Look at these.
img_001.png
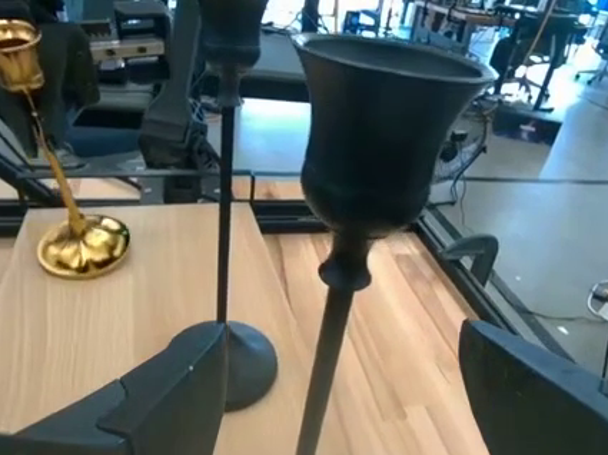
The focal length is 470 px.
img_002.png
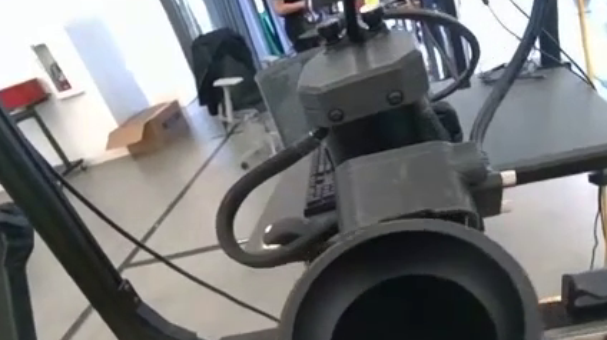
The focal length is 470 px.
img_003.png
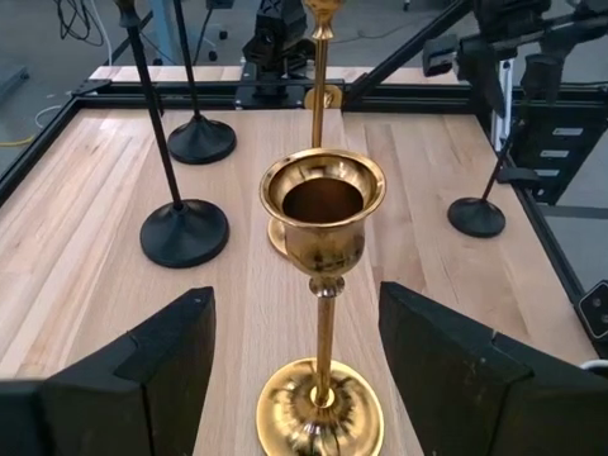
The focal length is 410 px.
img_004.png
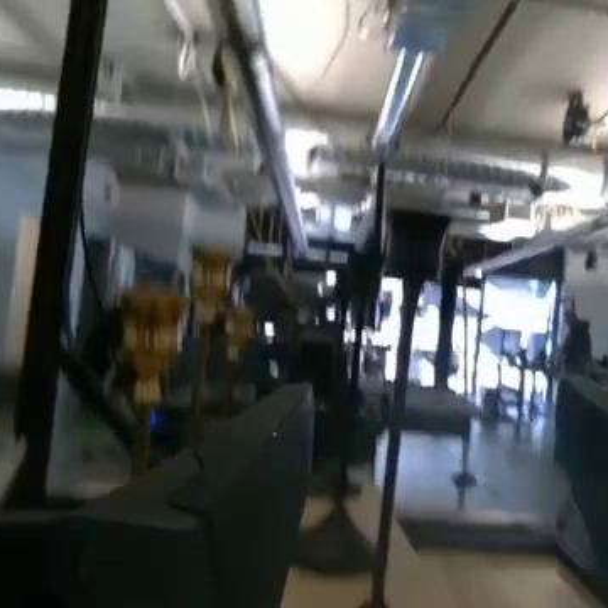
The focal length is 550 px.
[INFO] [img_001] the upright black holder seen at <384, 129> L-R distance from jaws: 0.2 centimetres right
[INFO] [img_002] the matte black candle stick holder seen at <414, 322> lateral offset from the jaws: 0.2 centimetres right
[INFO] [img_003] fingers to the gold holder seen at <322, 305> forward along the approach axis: 3.4 centimetres
